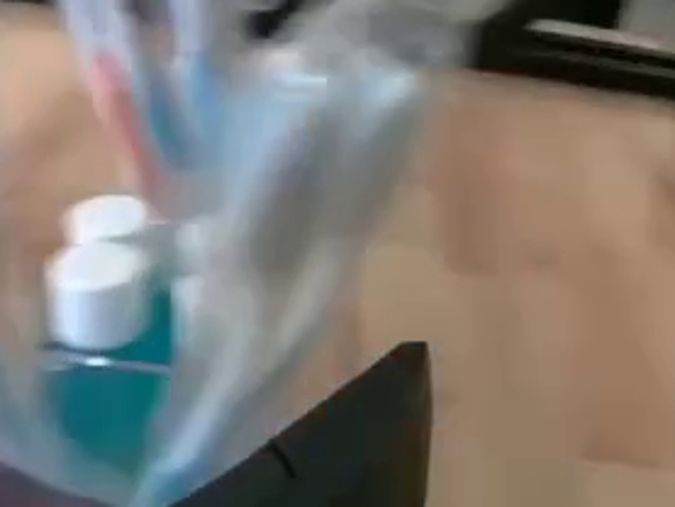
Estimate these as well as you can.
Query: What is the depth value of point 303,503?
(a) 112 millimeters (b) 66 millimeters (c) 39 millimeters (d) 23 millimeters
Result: b
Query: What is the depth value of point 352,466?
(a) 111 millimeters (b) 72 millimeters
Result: b
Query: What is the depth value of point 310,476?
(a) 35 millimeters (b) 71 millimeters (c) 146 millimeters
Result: b
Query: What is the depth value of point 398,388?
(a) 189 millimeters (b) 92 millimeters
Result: b
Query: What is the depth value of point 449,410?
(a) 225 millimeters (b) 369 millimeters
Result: b
